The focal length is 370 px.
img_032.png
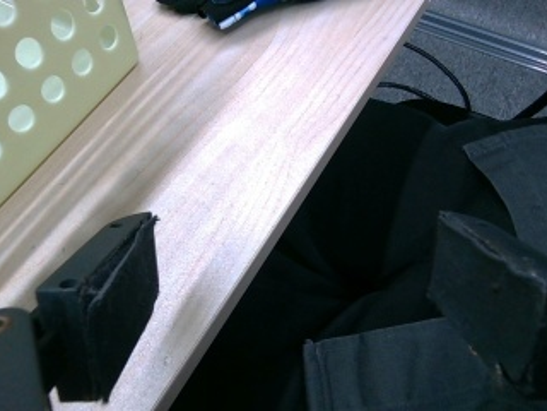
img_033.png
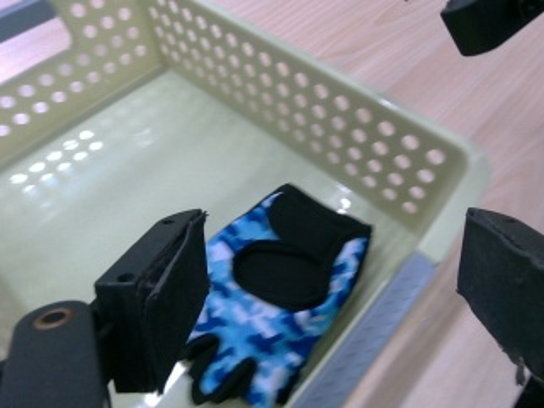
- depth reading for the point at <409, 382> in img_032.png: 18 centimetres.
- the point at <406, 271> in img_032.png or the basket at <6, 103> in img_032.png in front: The basket at <6, 103> in img_032.png.
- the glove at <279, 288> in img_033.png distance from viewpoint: 20 centimetres.
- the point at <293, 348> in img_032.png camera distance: 20 centimetres.
